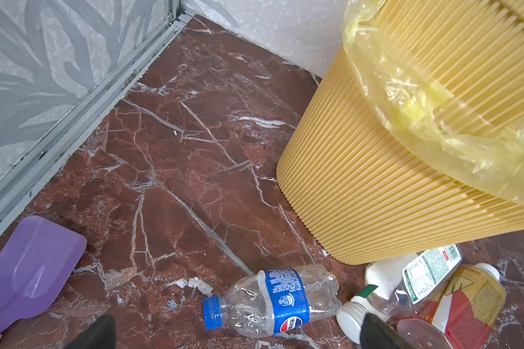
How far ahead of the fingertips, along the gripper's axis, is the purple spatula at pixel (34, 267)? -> 0.136 m.
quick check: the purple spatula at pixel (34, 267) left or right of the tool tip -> Left, judging by the image.
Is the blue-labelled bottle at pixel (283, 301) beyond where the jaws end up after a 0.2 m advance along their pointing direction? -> nope
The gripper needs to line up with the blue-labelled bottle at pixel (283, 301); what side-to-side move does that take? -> Looks like 0.052 m right.
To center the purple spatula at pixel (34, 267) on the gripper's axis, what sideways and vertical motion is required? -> It's 0.208 m left and 0.095 m down.
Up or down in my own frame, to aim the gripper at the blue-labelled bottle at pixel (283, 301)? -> Shift down.
